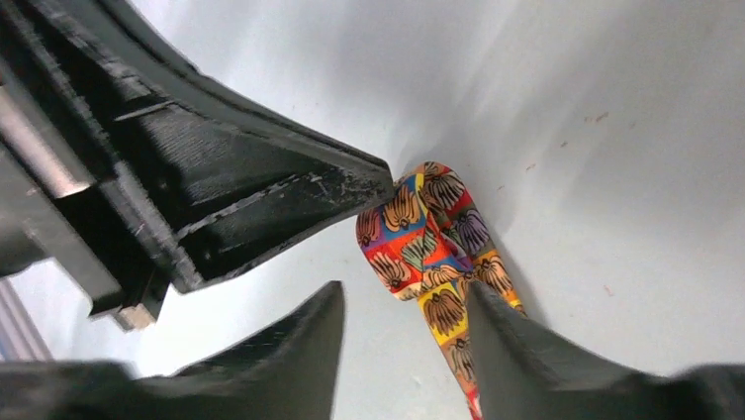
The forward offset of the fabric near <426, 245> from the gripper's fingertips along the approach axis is 1 in.
